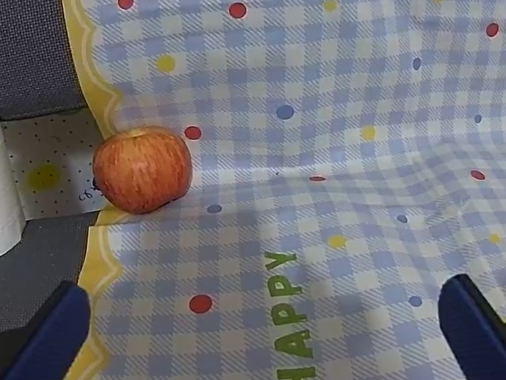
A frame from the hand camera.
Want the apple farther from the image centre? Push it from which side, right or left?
right

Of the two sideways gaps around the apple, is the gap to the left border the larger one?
no

